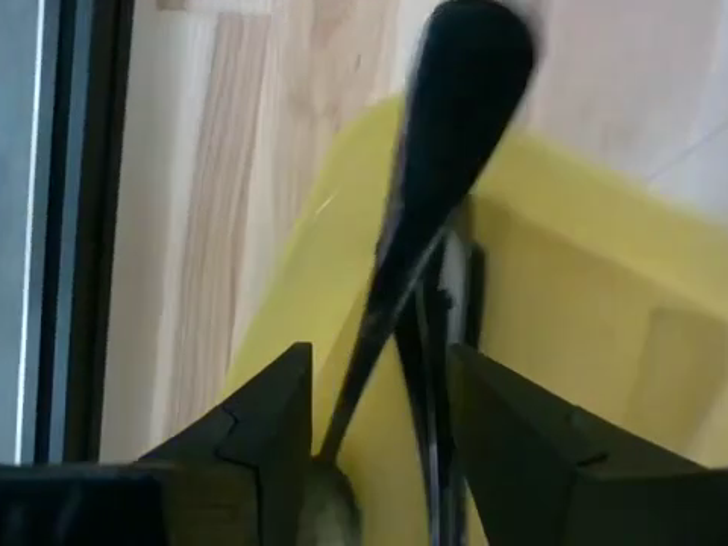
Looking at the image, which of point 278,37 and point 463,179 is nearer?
point 463,179

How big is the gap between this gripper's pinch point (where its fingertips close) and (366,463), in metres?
0.08

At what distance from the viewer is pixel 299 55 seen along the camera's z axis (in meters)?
0.16

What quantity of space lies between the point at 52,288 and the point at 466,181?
15.5cm

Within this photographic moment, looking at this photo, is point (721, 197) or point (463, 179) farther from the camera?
point (721, 197)

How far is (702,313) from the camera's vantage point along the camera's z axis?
14.6 cm

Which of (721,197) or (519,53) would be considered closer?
(519,53)

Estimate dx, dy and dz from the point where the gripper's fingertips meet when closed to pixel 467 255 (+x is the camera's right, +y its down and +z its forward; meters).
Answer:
(0.028, -0.025, 0.045)

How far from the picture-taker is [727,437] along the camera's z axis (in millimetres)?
148

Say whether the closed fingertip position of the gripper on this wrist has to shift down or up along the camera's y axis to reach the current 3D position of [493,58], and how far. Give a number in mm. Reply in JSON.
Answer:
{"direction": "up", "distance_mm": 55}

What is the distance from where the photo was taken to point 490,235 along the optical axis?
0.15 m

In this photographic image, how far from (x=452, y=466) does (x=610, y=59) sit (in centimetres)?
12.9

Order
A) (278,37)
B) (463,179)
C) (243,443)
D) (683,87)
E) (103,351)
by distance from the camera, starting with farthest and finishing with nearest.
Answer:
(103,351)
(278,37)
(683,87)
(463,179)
(243,443)

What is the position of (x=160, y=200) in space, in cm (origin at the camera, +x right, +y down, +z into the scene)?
(-7.5, -2.6, 17.6)

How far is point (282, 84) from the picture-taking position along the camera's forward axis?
0.16 metres

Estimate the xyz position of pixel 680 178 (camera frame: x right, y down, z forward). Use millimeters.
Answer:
(90, -27, 145)

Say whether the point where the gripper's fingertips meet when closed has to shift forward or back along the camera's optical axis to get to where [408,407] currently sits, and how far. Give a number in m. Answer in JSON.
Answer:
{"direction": "forward", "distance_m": 0.054}

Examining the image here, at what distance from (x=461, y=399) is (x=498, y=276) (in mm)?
69

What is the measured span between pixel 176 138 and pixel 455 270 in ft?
0.36

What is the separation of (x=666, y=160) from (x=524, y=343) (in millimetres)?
67

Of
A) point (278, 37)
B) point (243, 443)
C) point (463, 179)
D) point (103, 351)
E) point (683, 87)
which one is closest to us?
point (243, 443)

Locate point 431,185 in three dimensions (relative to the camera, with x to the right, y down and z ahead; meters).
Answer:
(0.012, -0.016, 0.092)

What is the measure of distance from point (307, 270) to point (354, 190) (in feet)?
0.10

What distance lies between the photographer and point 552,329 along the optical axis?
15.4 cm

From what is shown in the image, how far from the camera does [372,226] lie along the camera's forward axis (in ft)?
0.53

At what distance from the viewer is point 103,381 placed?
18.7cm

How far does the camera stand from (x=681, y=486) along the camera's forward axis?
0.04m
